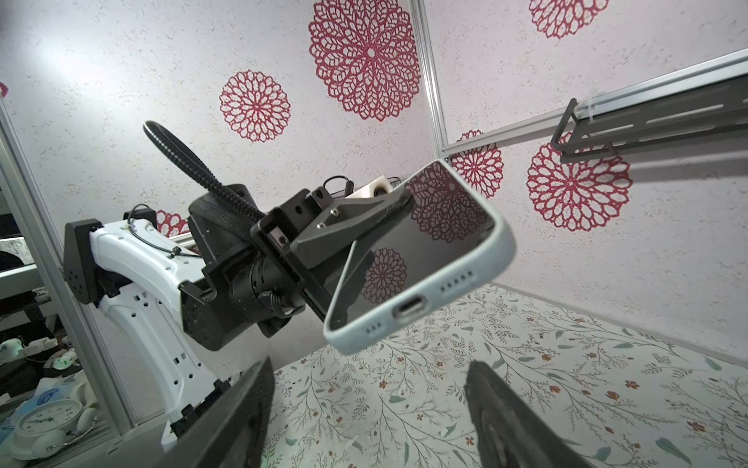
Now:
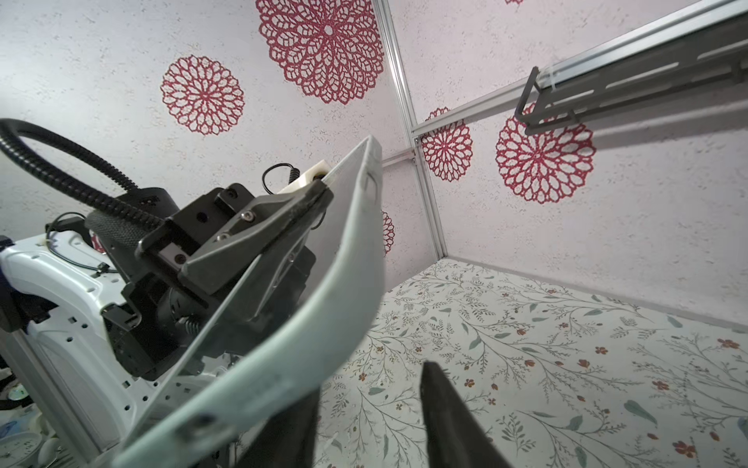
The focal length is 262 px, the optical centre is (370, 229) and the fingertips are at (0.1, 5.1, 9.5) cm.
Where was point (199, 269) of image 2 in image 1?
[306, 247]
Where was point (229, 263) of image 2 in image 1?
[330, 245]
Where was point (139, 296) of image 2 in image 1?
[217, 274]
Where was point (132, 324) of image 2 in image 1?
[206, 298]
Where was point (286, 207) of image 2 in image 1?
[381, 206]
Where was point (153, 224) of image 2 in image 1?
[253, 213]
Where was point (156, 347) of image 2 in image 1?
[227, 319]
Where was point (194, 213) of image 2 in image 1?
[294, 206]
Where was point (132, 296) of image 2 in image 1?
[211, 273]
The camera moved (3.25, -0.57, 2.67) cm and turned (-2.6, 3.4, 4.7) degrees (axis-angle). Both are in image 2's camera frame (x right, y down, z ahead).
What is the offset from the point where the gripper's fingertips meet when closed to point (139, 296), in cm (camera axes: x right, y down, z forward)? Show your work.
Match in image 1: (217, 274)
Lens distortion: small
Corrected for the turn = (217, 274) rotated by (2.6, -3.4, -4.7) degrees = (201, 277)
Parallax in x = 201 − 139 = 62 px
Pixels from centre = 201 − 370 = -169 px
Depth = (focal length × move right − pixels from centre × move ahead) / parallax = (262 × 3.25 − (-169) × 2.67) / 62 = (851.5 − (-451.23)) / 62 = 1302.73 / 62 = 21.0 cm
Right of the camera ≈ -18.6 cm
Down from the camera ≈ 5.1 cm
From the fingertips = (right, down, depth) − fingertips = (-18.6, 5.1, 21.0) − (0.1, 5.1, 9.5) = (-18.7, 0.0, 11.5) cm
Between the fingers? no
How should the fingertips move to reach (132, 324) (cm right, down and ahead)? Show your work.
Match in image 1: (206, 298)
Lens distortion: small
Corrected for the turn = (206, 298) rotated by (2.6, -3.4, -4.7) degrees = (192, 302)
Parallax in x = 192 − 132 = 60 px
Pixels from centre = 192 − 370 = -178 px
Depth = (focal length × move right − pixels from centre × move ahead) / parallax = (262 × 3.25 − (-178) × 2.67) / 60 = (851.5 − (-475.26)) / 60 = 1326.76 / 60 = 22.1 cm
Right of the camera ≈ -20.2 cm
Down from the camera ≈ 7.6 cm
From the fingertips = (right, down, depth) − fingertips = (-20.2, 7.6, 22.1) − (0.1, 5.1, 9.5) = (-20.3, 2.5, 12.6) cm
Between the fingers? no
